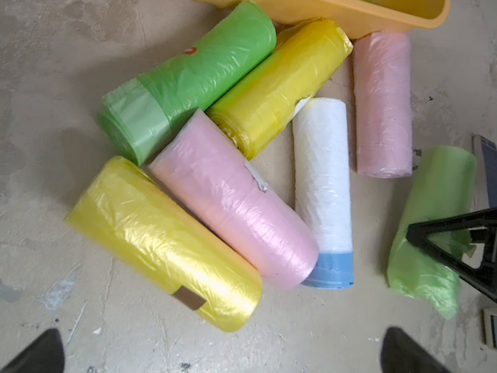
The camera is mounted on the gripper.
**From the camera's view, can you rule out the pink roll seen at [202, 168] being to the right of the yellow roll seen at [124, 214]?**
no

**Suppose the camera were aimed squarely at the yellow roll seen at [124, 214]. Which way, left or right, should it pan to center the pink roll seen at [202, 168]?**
right

